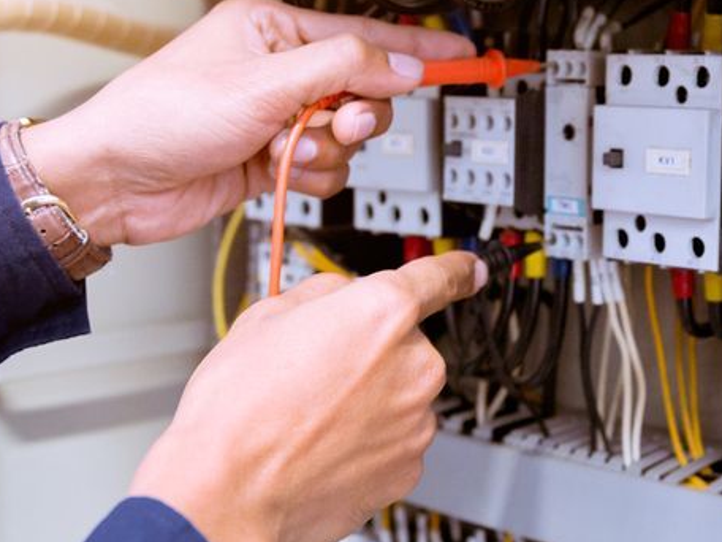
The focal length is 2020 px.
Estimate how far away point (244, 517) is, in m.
0.677
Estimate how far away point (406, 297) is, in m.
0.730
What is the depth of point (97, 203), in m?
0.844
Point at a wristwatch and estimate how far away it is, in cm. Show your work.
Pixel: (48, 208)
Edge pixels: (0, 127), (91, 274)
Size in pixels = sqrt((91 - 0)^2 + (274 - 127)^2) = 173 px
Physical size: about 7.0 cm
Depth = focal length * physical size / size in pixels = 2020 * 7.0 / 173 = 81.7 cm
